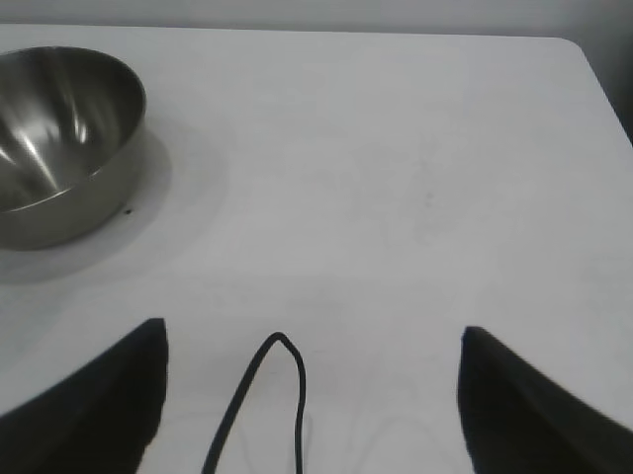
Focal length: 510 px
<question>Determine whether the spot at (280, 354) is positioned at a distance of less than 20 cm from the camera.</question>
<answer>no</answer>
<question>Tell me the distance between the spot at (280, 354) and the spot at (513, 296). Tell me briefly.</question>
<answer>The estimated distance from the spot at (513, 296) to the spot at (280, 354) is 17.5 cm.</answer>
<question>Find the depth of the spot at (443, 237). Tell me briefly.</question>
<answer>The spot at (443, 237) appears at a camera distance of 41.5 cm.</answer>
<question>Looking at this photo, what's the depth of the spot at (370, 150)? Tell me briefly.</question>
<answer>The spot at (370, 150) sits 49.2 cm from the camera.</answer>
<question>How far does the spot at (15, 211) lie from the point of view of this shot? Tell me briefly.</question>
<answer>Looking through the camera, the spot at (15, 211) is about 34.0 cm away.</answer>
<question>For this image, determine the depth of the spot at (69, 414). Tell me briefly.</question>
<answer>From the lens, the spot at (69, 414) is about 7.8 cm away.</answer>
